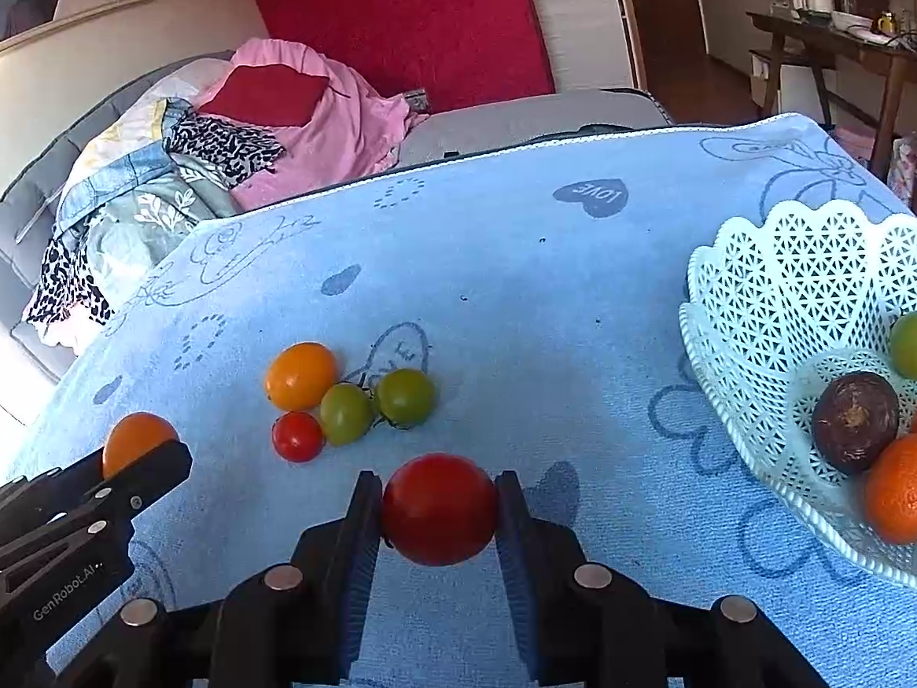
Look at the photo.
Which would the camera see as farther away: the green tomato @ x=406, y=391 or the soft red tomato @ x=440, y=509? the green tomato
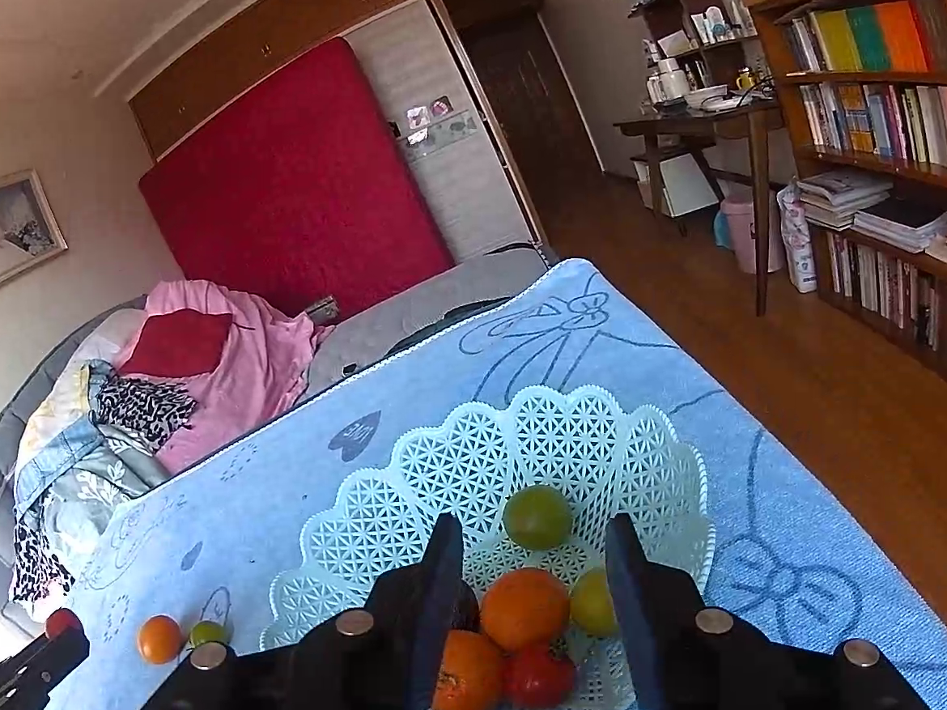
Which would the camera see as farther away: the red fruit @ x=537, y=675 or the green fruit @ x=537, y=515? the green fruit
